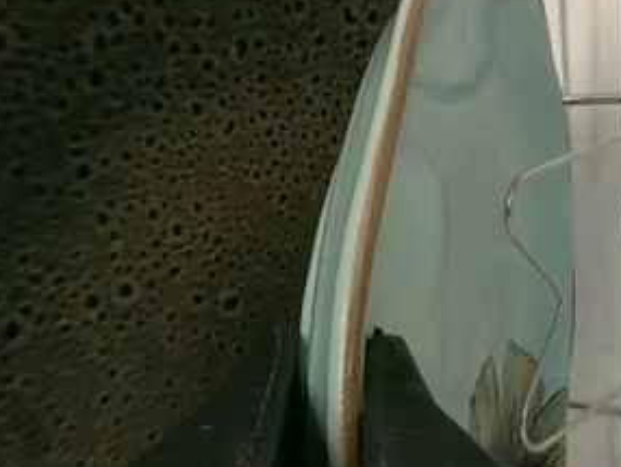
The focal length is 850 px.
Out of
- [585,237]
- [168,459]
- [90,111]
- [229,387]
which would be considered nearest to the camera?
[168,459]

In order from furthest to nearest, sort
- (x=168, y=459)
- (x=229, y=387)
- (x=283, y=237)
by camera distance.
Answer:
1. (x=283, y=237)
2. (x=229, y=387)
3. (x=168, y=459)

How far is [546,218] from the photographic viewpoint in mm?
245

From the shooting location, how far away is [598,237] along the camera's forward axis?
0.31 m

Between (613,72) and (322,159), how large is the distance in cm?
13.1

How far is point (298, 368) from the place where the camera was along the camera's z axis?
12.5 cm

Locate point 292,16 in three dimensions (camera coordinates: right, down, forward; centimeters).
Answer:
(-0.4, -5.1, 20.3)

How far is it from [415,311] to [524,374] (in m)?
0.07

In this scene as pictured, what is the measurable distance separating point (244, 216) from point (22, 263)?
0.06m

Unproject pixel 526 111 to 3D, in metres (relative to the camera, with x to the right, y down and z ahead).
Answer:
(0.058, -0.032, 0.224)

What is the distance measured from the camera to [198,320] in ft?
0.67

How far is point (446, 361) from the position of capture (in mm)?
214

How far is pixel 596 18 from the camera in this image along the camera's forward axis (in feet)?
0.94

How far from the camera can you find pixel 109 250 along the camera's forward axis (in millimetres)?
185

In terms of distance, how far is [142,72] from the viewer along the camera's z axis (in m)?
0.18

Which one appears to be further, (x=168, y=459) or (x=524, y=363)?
(x=524, y=363)

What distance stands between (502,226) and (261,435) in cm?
14.2

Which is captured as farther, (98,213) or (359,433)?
(98,213)

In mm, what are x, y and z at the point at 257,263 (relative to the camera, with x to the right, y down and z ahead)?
(-13, 8, 212)

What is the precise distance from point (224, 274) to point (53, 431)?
5.2 cm

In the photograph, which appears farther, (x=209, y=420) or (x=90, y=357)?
(x=90, y=357)

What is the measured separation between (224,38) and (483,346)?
0.10 meters

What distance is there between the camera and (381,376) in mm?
119
